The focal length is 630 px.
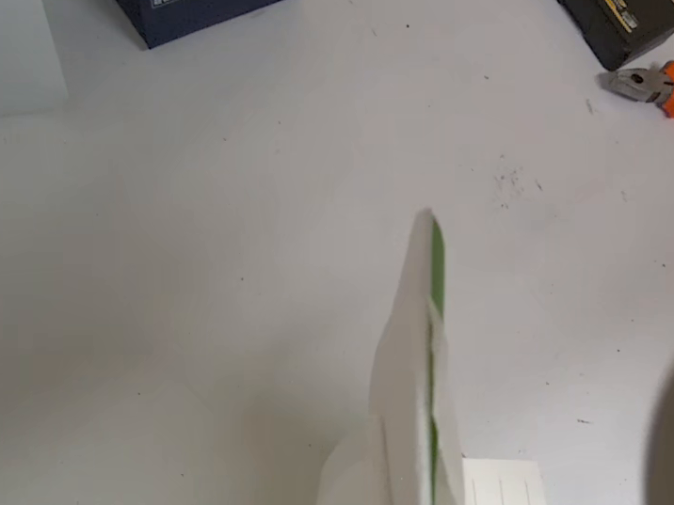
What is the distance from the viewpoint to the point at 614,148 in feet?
1.636

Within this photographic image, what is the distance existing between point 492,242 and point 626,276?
11.0 centimetres

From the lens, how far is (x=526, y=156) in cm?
47.3

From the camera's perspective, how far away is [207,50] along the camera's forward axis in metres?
0.446

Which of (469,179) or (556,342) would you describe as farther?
(469,179)

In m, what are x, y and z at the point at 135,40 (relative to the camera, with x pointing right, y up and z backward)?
(-0.119, 0.116, -0.436)

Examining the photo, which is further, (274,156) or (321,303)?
(274,156)

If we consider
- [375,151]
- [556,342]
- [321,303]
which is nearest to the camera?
[321,303]

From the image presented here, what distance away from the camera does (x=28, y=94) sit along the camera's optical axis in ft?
1.281

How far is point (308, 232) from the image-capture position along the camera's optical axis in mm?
406

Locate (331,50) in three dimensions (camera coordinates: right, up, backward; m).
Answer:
(0.001, 0.126, -0.470)

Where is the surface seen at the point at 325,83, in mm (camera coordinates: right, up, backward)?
(-4, 102, -456)

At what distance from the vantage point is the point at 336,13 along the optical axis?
1.591 feet

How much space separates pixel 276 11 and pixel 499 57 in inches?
6.64

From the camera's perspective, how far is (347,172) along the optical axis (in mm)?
431

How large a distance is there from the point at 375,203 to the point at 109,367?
18.6 centimetres

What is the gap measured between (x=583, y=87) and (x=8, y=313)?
0.431m

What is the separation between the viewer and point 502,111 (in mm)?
485

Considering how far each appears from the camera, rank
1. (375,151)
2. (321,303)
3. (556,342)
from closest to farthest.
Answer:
(321,303) → (556,342) → (375,151)

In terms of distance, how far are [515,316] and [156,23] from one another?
279mm

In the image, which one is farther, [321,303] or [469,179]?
[469,179]

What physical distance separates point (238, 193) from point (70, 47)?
0.408 ft

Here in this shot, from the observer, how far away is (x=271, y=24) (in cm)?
46.6
